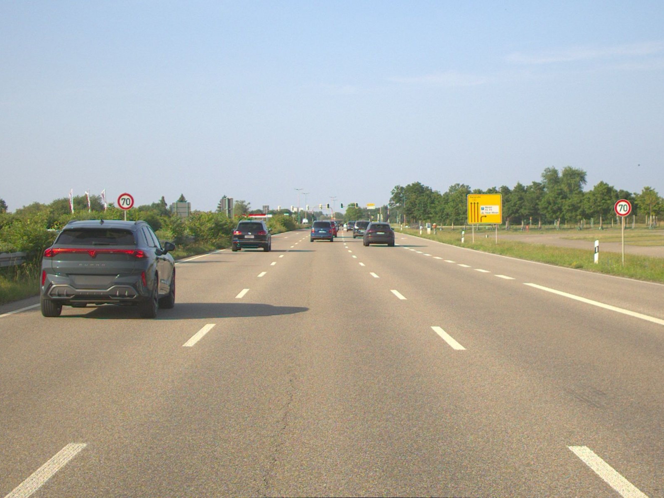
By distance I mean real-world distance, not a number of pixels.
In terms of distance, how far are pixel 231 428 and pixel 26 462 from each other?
207 cm

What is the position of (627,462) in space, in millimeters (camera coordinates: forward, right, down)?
(9307, 1937, 1391)

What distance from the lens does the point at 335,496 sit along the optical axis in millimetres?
8100

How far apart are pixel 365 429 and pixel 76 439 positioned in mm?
2144

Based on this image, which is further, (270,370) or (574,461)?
(270,370)

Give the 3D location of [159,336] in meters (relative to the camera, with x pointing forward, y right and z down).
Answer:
(19.45, -2.35, 1.18)

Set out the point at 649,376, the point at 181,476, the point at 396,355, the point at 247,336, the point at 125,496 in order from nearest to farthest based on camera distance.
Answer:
the point at 125,496, the point at 181,476, the point at 649,376, the point at 396,355, the point at 247,336

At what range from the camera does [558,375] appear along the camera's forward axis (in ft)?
48.4

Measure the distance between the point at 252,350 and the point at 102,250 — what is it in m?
4.96

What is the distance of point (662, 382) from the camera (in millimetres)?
14199

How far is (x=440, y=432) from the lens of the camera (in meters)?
10.6

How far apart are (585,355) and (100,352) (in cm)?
580

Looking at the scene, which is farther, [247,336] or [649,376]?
[247,336]

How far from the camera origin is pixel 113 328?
20718 millimetres

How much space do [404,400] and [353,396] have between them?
1.59 feet

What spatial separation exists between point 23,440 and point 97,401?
219 centimetres

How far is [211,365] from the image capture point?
608 inches

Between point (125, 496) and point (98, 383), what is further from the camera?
point (98, 383)

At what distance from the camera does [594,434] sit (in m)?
10.4

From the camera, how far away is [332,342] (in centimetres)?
1859

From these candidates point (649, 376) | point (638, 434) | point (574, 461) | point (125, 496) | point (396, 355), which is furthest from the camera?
point (396, 355)

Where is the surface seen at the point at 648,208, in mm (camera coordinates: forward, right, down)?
(49627, 11074, -1395)

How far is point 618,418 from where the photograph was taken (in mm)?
11291
